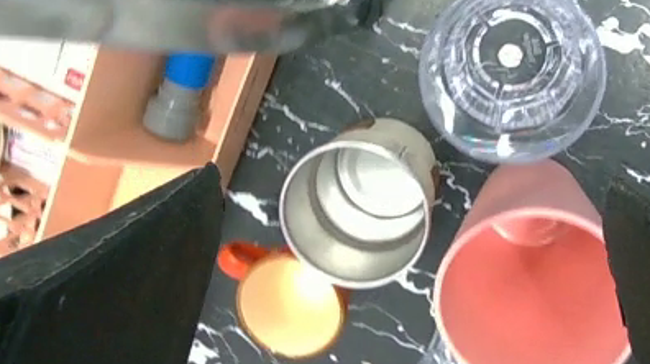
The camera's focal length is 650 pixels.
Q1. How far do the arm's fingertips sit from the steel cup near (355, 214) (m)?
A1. 0.258

